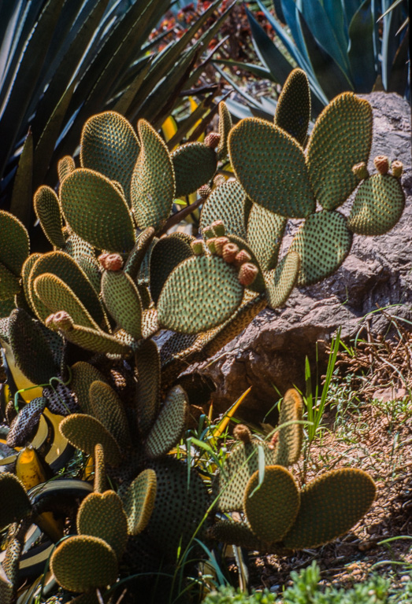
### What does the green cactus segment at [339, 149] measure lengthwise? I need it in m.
about 0.145 m

